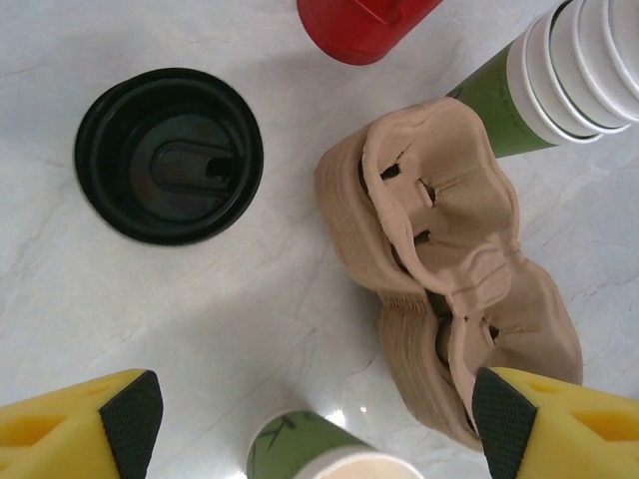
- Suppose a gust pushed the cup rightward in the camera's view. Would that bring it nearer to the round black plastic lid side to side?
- No
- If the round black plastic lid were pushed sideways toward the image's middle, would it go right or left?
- Right
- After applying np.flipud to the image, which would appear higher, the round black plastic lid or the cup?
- The cup
